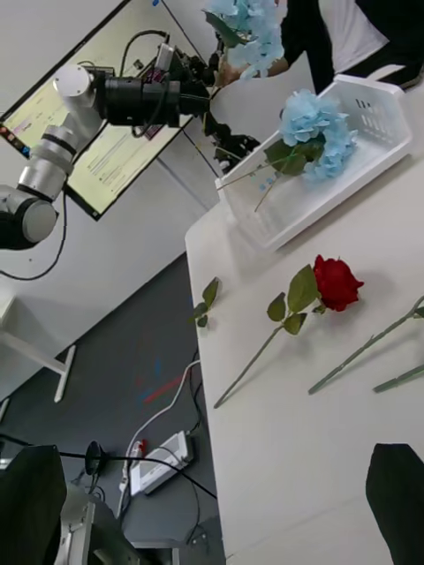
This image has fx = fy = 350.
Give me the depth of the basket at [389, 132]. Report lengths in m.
~0.67 m
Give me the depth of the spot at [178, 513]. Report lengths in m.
~1.39 m
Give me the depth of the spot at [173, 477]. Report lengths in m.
~1.52 m
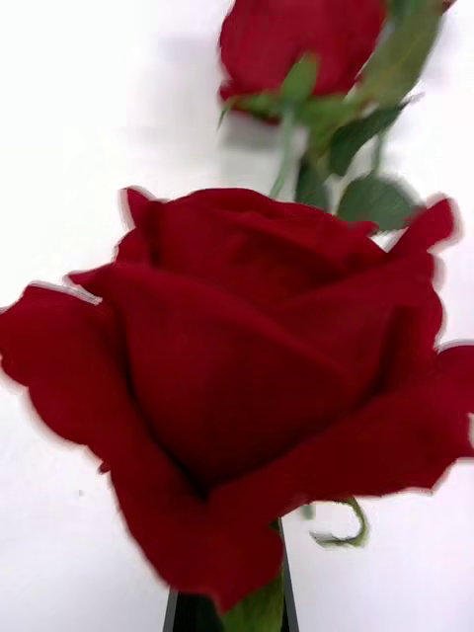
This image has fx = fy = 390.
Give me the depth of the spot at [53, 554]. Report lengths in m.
~0.20 m
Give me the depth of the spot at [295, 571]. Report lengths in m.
~0.24 m
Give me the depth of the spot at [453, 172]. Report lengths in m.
~0.29 m
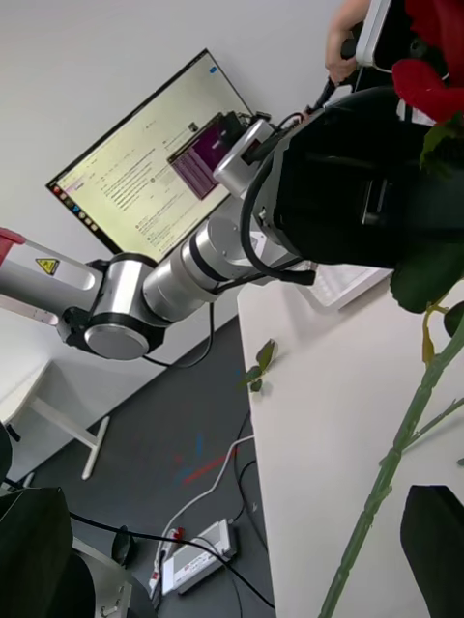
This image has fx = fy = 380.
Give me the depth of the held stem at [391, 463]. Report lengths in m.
~0.16 m
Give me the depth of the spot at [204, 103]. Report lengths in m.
~2.06 m
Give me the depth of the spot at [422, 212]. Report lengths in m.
~0.15 m
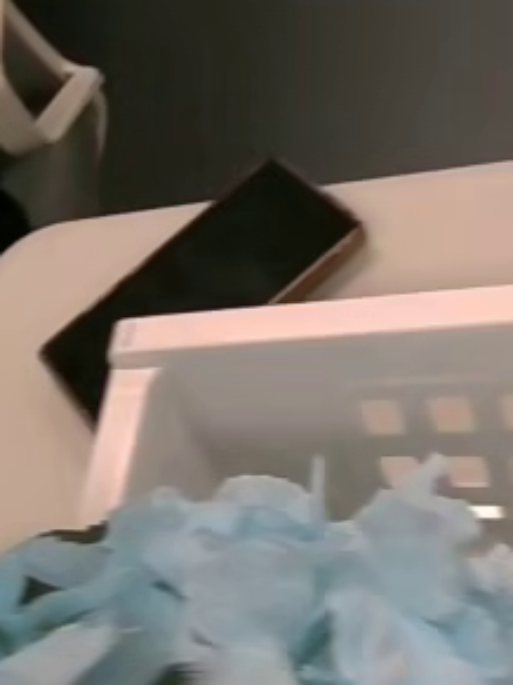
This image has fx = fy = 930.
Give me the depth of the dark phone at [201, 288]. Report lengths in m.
~0.47 m
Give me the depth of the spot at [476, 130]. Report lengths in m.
~1.48 m
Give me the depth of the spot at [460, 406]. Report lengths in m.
~0.32 m
